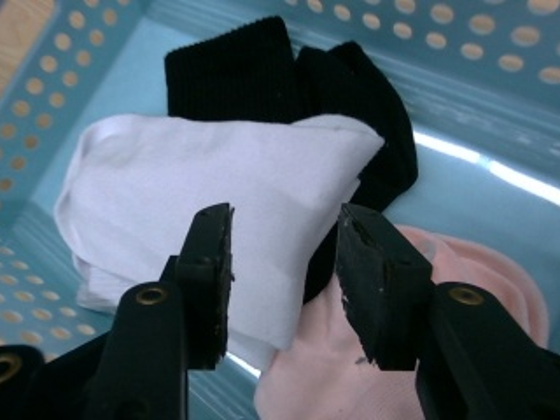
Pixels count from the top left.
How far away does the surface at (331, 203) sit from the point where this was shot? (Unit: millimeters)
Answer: 142 millimeters.
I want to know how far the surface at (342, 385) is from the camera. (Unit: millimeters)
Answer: 148 millimeters.
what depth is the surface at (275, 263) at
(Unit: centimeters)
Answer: 14 centimeters.
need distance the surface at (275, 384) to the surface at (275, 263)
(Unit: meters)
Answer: 0.05 meters.
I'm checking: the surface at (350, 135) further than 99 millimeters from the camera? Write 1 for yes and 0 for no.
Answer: 1
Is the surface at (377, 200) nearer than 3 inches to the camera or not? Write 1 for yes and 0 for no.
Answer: 0
